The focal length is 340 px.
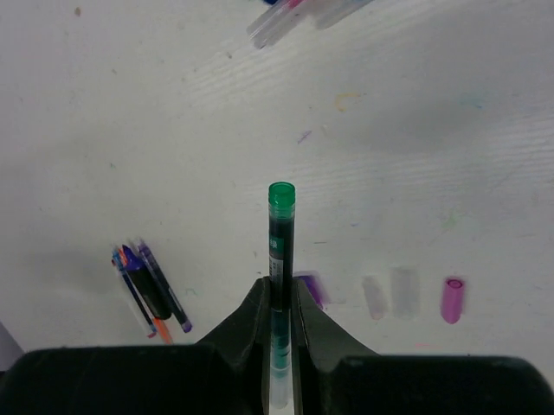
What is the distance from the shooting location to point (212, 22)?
0.220 metres

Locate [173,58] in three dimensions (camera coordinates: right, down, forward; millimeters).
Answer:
(-79, -112, 243)

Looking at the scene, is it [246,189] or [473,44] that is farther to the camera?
[246,189]

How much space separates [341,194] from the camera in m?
0.241

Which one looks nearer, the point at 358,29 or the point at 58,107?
the point at 358,29

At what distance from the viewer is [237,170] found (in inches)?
10.48

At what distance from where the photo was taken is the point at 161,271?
1.196ft

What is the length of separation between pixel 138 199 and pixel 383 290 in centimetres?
23.7

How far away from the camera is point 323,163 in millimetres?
235

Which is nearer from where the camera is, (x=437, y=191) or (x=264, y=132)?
(x=437, y=191)

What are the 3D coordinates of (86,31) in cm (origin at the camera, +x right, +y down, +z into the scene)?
(-15.5, -14.2, 26.3)

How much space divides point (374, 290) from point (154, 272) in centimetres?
22.8

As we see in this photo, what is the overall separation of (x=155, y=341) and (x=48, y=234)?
0.634ft

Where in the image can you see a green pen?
(281, 226)

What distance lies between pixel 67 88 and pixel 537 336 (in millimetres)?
421

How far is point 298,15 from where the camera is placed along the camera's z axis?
19.8 cm

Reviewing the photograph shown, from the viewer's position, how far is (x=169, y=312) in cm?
38.6

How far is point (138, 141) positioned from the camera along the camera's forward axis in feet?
0.961
